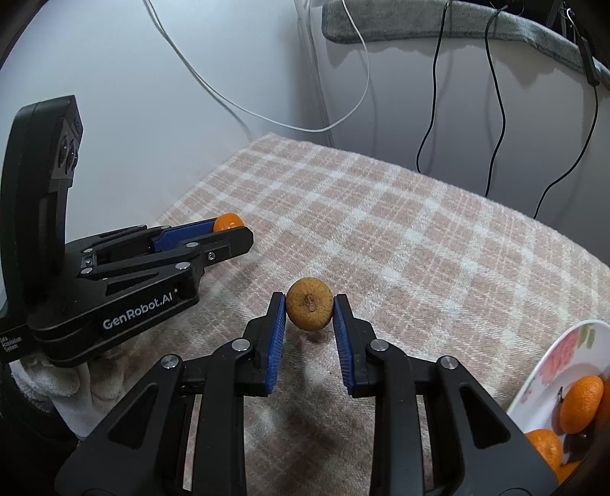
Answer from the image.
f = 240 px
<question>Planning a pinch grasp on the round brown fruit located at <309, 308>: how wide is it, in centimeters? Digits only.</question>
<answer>2.3</answer>
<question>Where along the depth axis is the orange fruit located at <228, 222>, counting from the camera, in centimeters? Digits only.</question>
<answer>16.2</answer>
